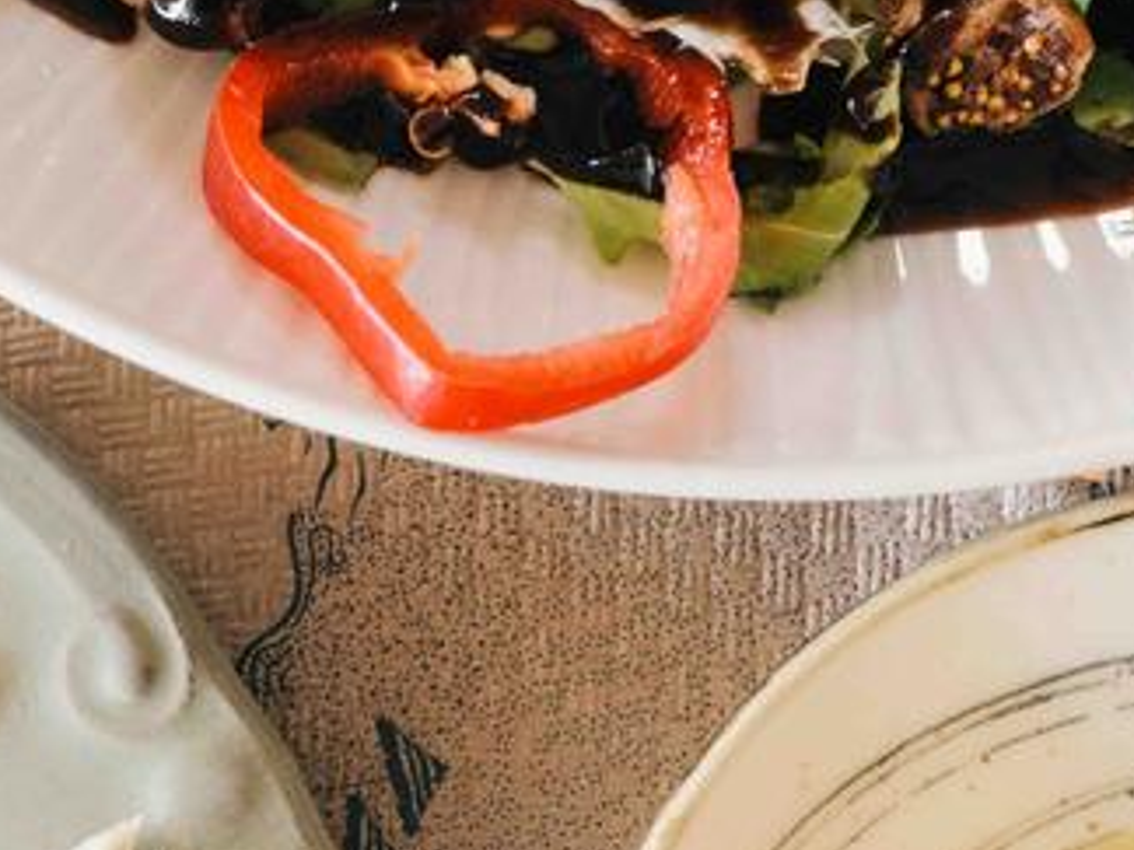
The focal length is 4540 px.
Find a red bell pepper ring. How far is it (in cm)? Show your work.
Pixel: (372, 274)
Opposite edges: (211, 134), (736, 260)
Size in pixels = sqrt((736 - 211)^2 + (260 - 134)^2) = 540 px
Actual size: about 5.3 cm
Depth = focal length * actual size / size in pixels = 4540 * 5.3 / 540 = 44.6 cm
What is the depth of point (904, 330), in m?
0.45
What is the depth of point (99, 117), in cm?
45.2
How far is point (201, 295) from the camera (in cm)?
45.0
